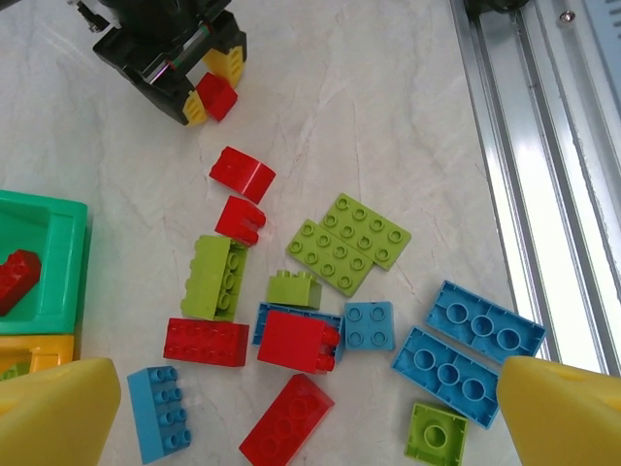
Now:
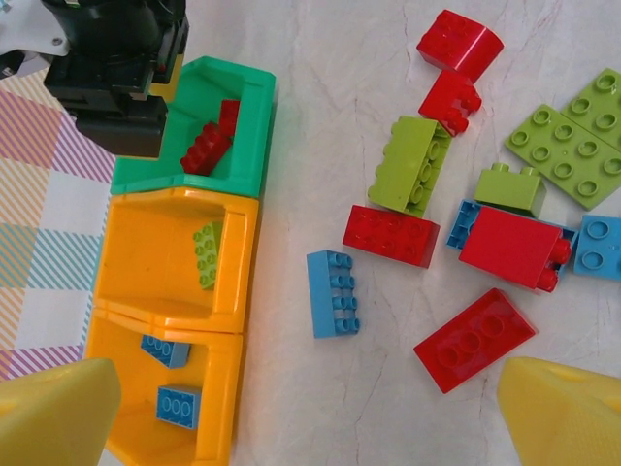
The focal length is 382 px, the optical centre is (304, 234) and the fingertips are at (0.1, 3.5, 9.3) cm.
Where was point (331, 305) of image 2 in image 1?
[156, 423]
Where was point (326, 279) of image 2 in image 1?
[149, 397]
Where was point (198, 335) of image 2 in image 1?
out of view
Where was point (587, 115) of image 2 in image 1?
[336, 226]
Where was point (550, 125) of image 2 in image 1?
[314, 235]
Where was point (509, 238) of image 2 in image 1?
[291, 334]
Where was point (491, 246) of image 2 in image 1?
[279, 343]
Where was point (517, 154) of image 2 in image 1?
[296, 259]
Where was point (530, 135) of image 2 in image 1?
[302, 243]
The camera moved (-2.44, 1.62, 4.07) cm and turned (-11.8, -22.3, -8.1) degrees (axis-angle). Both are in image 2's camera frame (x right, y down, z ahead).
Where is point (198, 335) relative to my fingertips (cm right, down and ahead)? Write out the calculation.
Match in image 1: out of view, so can't triangulate
Depth by eye ≈ 32.3 cm
Right of the camera = (x − centre x) × depth ÷ focal length = (198 − 304) × 32.3 ÷ 382 = -9.0 cm
Down from the camera = (y − centre y) × depth ÷ focal length = (335 − 234) × 32.3 ÷ 382 = 8.5 cm
From the fingertips = (right, down, depth) − fingertips = (-9.0, 8.5, 32.3) − (0.1, 3.5, 9.3) = (-9.1, 5.0, 23.0) cm
Between the fingers? no
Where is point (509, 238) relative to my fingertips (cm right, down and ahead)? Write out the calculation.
Match in image 1: (291, 334)
Lens distortion: small
With the camera's turn undone = (291, 334) rotated by (11.8, 22.3, 8.1) degrees = (434, 264)
Shift in x = 434 − 509 = -75 px
Pixels from centre = 434 − 304 = 130 px
Depth = (focal length × move right − pixels from centre × move ahead) ÷ shift = (382 × (-2.44) − 130 × 4.07) ÷ (-75) = (-932.08 − 529.1) ÷ (-75) = -1461.18 ÷ (-75) = 19.5 cm
Right of the camera = (x − centre x) × depth ÷ focal length = (509 − 304) × 19.5 ÷ 382 = 10.5 cm
Down from the camera = (y − centre y) × depth ÷ focal length = (238 − 234) × 19.5 ÷ 382 = 0.2 cm
From the fingertips = (right, down, depth) − fingertips = (10.5, 0.2, 19.5) − (0.1, 3.5, 9.3) = (10.4, -3.3, 10.2) cm
Between the fingers? no
